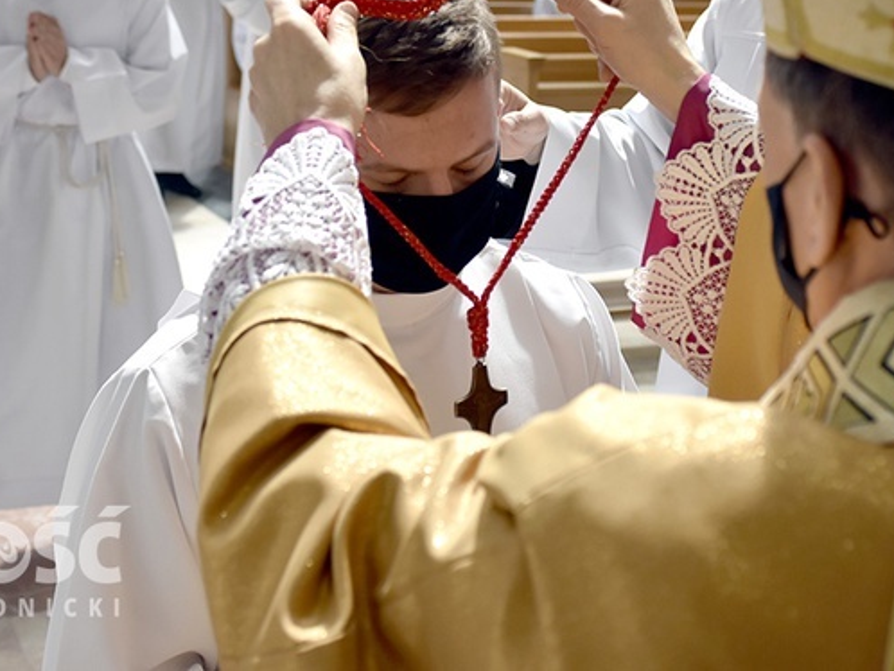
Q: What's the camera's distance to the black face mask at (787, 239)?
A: 1.48 metres
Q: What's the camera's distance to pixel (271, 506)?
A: 1.49 metres
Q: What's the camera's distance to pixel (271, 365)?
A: 1.52 metres
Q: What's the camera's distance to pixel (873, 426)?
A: 1.40 metres
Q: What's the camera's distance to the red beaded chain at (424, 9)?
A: 1.93 metres
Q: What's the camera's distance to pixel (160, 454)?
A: 1.91 metres
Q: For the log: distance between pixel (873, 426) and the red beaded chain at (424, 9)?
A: 0.68 metres
